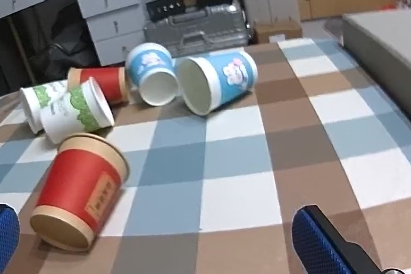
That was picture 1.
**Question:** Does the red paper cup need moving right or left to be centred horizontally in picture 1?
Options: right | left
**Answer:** right

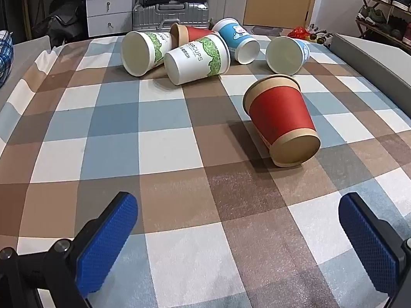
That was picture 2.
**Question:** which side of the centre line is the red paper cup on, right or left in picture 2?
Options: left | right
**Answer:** right

